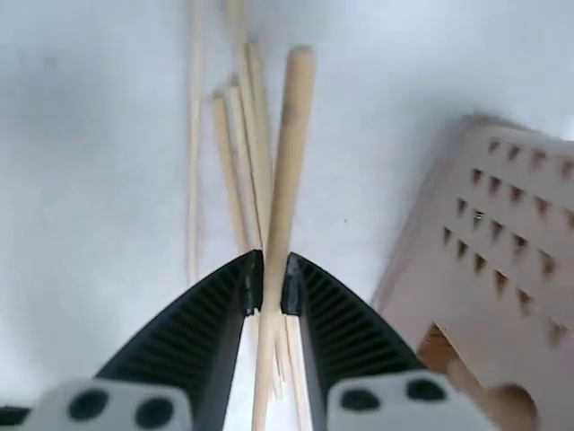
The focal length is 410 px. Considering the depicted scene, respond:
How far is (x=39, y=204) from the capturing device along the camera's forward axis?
212mm

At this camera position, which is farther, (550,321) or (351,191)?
(351,191)

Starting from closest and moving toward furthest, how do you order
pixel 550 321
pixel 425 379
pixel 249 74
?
pixel 425 379 → pixel 550 321 → pixel 249 74

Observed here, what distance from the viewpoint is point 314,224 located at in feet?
0.752

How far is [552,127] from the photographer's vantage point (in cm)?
22.3

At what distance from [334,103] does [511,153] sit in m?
0.084

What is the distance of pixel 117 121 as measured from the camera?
7.91 inches

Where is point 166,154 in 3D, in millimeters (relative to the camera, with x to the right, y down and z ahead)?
(-60, -27, 209)

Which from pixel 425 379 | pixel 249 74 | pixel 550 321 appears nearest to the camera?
pixel 425 379

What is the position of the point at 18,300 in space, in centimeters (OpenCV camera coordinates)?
(-14.8, 5.2, 22.9)

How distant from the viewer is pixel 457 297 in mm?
173

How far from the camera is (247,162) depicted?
0.214m

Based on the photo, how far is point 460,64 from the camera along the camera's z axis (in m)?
0.206

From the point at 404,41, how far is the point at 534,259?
0.388 ft

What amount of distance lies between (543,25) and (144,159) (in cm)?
21.2

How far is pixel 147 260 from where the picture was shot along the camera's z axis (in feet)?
0.750

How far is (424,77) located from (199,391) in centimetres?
18.4

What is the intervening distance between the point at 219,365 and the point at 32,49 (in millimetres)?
174

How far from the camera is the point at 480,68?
20.8 cm

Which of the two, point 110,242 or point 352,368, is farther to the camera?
point 110,242

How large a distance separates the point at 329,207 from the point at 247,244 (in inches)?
2.00

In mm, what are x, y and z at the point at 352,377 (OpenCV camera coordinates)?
(14, 35, 85)

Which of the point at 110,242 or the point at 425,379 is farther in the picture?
the point at 110,242
